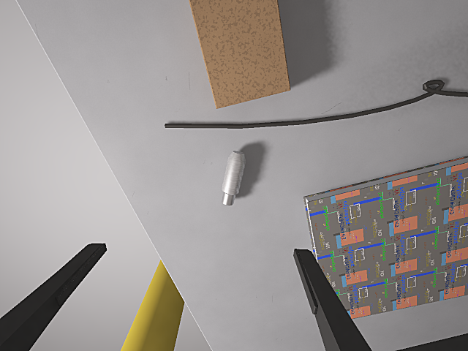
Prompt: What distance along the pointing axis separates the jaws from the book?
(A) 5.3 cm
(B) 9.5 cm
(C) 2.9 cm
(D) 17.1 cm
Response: B

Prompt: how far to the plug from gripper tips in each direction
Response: Right: 1.5 cm, then up: 0.2 cm, then forward: 8.9 cm.

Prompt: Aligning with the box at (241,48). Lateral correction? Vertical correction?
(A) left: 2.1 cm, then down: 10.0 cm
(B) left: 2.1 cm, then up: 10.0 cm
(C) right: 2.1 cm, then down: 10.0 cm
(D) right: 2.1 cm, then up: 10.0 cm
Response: D

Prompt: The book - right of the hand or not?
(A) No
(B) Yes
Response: B

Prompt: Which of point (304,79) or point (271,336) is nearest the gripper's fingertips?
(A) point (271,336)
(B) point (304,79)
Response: B

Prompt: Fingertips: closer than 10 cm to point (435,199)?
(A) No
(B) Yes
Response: A

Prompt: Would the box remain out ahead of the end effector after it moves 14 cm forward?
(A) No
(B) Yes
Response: A

